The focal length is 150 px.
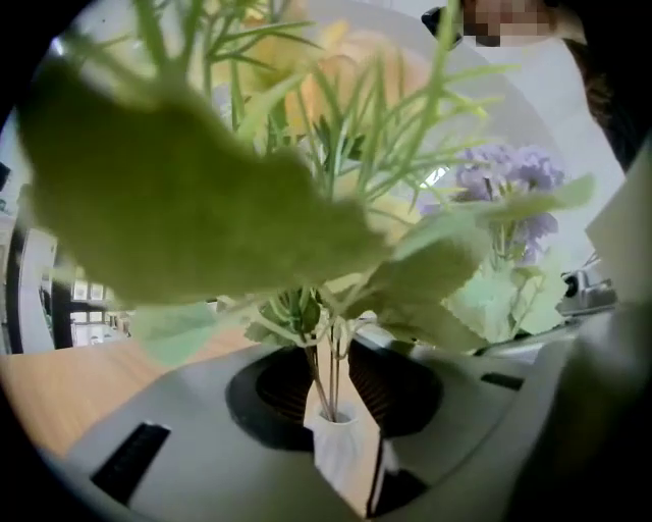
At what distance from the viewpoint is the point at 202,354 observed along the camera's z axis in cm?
27.2

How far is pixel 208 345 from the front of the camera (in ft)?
1.043

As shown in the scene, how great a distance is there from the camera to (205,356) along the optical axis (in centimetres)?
26.7

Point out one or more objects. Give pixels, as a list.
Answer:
- narrow white vase (341, 454)
